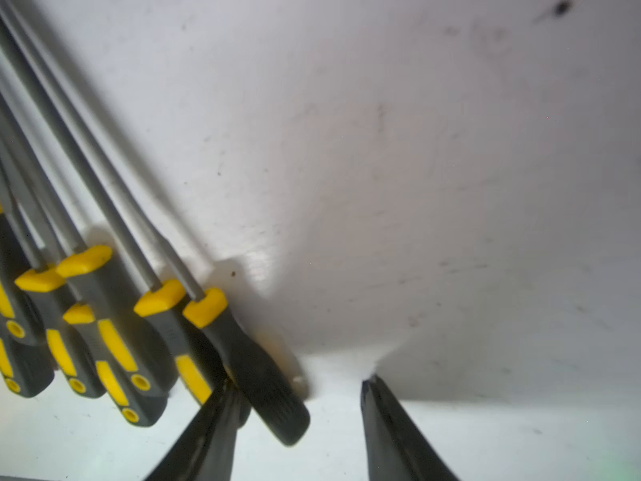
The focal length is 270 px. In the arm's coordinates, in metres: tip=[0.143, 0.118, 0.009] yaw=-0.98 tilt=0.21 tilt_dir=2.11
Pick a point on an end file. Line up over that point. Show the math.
End file: at (243, 353)
Spot straight below the gripper: (301, 372)
Error right in the image ≈ -0.019 m
Error up in the image ≈ 0.013 m
Image right, in the arm's axes = (cos(yaw), sin(yaw)) = (cos(-0.98), sin(-0.98)) = (0.557, -0.830)
Image up, in the arm's axes = (-sin(yaw), cos(yaw)) = (0.830, 0.557)
Move = error right × image right + error up × image up = -0.019 × (0.557, -0.830) + 0.013 × (0.830, 0.557) = (0.000, 0.023) m
Goal = tip + move = (0.143, 0.118) + (0.000, 0.023) = (0.143, 0.141) m
Distance to move = √(0.000² + 0.023²) = 0.023 m
Lined up before moving (within 0.02 m)? 0.023 ≥ 0.02, so no
